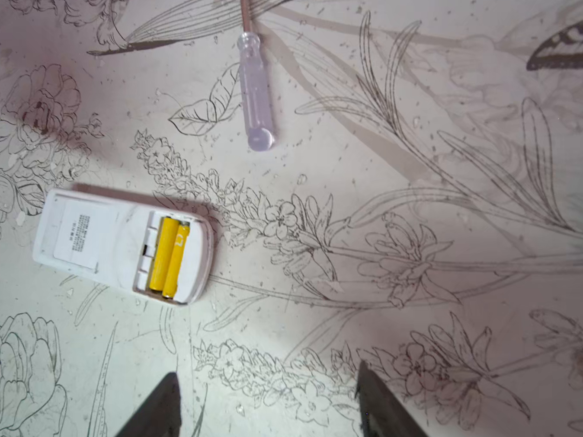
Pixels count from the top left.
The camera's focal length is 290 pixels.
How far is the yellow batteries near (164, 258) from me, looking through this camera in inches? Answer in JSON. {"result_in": 7.0}
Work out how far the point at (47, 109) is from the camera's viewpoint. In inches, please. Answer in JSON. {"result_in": 9.8}
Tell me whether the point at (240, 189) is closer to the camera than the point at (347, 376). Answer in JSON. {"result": false}
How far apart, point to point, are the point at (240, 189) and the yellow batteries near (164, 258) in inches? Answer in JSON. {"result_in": 2.5}
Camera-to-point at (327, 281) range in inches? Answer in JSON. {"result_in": 6.6}
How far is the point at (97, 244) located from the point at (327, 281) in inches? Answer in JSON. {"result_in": 6.1}
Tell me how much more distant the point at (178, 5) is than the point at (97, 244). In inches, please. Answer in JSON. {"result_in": 1.5}
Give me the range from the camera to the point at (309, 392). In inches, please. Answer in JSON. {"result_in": 6.3}
